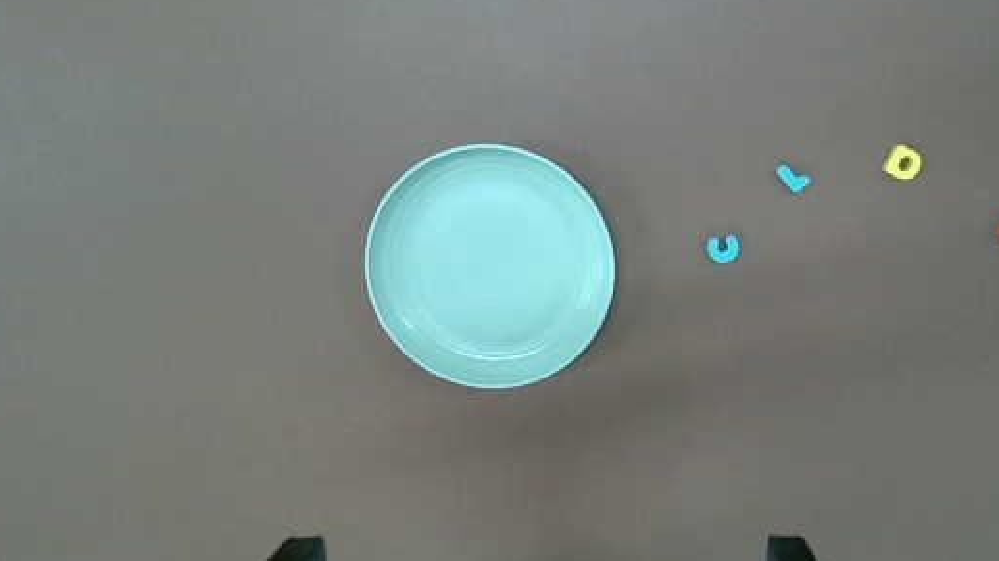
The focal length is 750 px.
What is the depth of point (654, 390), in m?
0.638
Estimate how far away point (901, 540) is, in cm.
66.8
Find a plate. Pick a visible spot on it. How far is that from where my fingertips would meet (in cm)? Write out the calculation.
Where the fingertips would meet: pixel (549, 553), depth ≈ 16.4 cm
Plate: pixel (488, 258), depth ≈ 60.8 cm
Forward = object depth - fingertip depth = 60.8 - 16.4 = 44.4 cm
Right of the fingertips ≈ -7.7 cm
Down from the fingertips ≈ -7.3 cm
Distance = √(forward² + right² + down²) = √(44.4² + (-7.7)² + (-7.3)²) = 45.7 cm
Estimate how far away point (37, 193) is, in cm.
60.3
